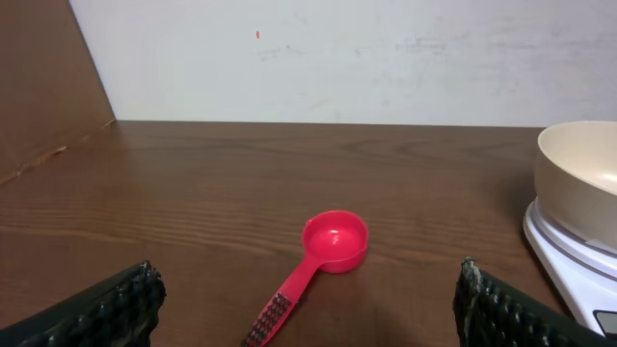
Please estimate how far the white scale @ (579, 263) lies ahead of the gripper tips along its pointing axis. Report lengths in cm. 13.6 centimeters
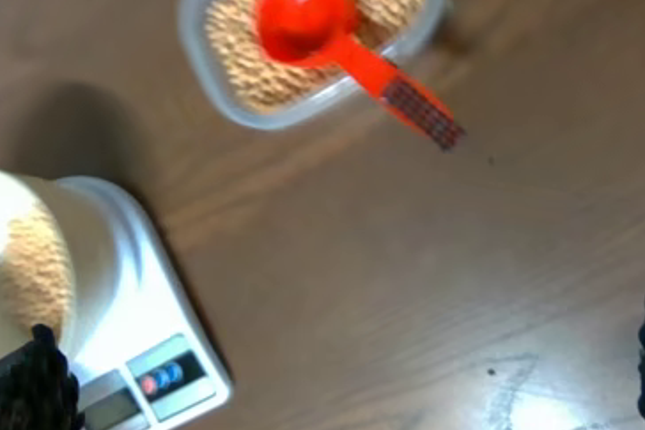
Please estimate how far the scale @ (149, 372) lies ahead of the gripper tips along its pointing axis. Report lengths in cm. 26.8 centimeters
